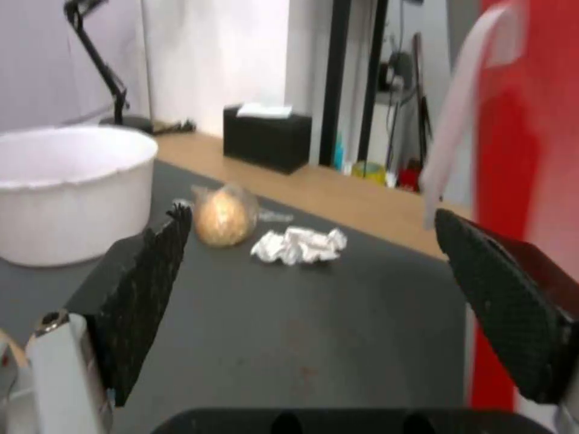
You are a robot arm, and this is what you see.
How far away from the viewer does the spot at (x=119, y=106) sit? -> roughly 0.837 m
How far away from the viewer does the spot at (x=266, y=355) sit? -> roughly 0.309 m
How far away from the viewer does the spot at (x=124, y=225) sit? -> roughly 0.406 m
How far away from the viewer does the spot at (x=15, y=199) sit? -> roughly 0.332 m
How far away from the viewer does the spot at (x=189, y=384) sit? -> roughly 0.280 m
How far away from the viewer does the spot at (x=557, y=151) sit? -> roughly 0.136 m
